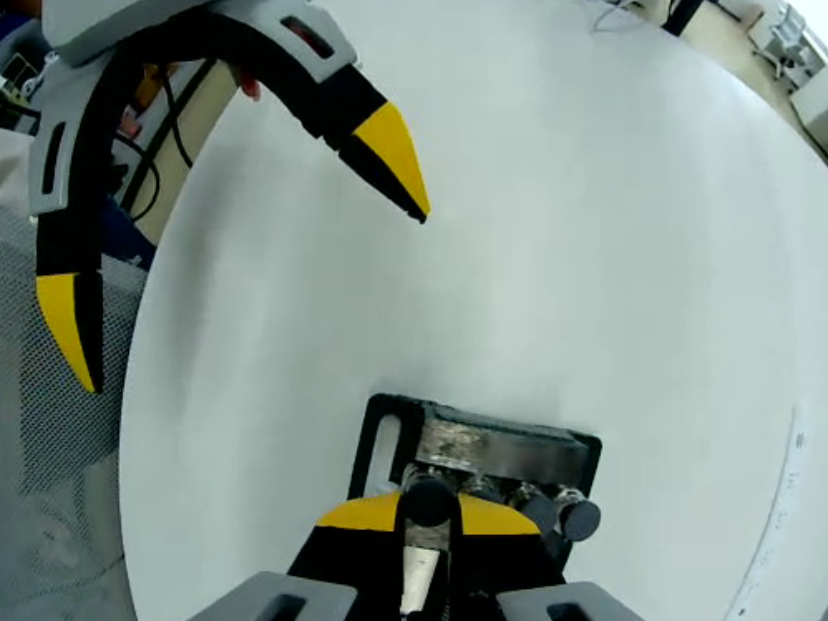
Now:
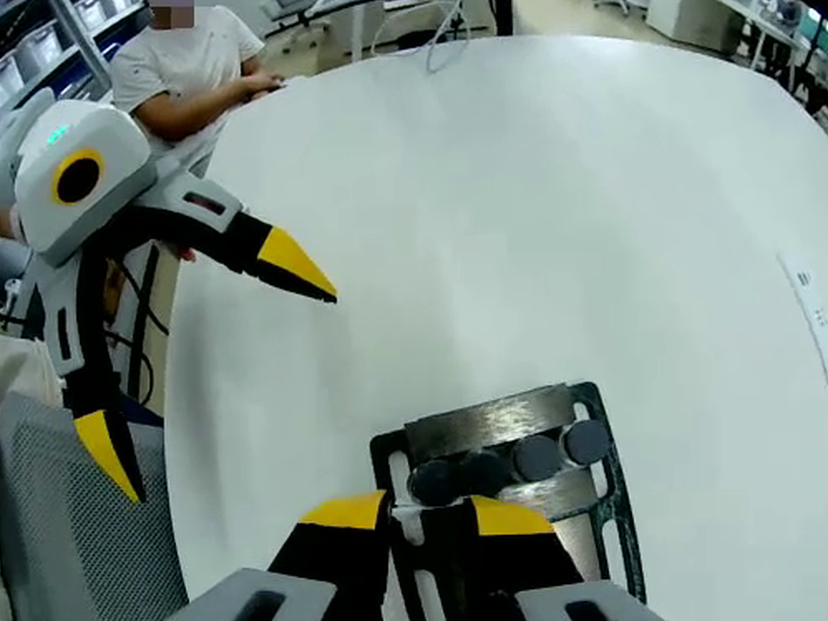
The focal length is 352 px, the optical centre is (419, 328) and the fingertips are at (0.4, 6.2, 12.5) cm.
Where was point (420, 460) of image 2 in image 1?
[422, 458]
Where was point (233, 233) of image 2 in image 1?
[331, 88]
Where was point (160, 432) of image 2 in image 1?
[142, 276]
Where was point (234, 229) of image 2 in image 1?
[335, 85]
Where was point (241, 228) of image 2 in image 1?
[345, 86]
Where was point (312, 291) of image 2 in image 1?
[402, 198]
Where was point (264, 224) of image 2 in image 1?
[377, 94]
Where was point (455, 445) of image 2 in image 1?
[461, 460]
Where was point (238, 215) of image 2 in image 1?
[347, 67]
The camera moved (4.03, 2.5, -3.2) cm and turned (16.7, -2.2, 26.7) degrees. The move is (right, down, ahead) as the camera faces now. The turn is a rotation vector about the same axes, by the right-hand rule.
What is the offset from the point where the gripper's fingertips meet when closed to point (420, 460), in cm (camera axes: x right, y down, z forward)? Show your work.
Match in image 1: (422, 458)
Lens distortion: small
Without the rotation = (422, 458) rotated by (-16.7, 2.2, -26.7) degrees = (531, 567)
Disparity in x = 531 - 420 = 111 px
Pixels from centre = 531 - 419 = 112 px
Depth = (focal length * move right - pixels from centre * move ahead) / disparity = (352 * 4.03 - 112 * (-3.2)) / 111 = (1418.56 - (-358.4)) / 111 = 1776.96 / 111 = 16.0 cm
Right of the camera ≈ 0.1 cm
Down from the camera ≈ 6.3 cm
From the fingertips = (right, down, depth) - fingertips = (0.1, 6.3, 16.0) - (0.4, 6.2, 12.5) = (-0.3, 0.1, 3.5) cm
Between the fingers? no
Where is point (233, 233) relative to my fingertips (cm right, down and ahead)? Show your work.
Match in image 1: (331, 88)
Lens distortion: too large to triangulate
Estimated depth ≈ 15.8 cm
Right of the camera ≈ -9.6 cm
Down from the camera ≈ -4.9 cm
From the fingertips = (right, down, depth) - fingertips = (-9.6, -4.9, 15.8) - (0.4, 6.2, 12.5) = (-10.0, -11.1, 3.3) cm
Between the fingers? no
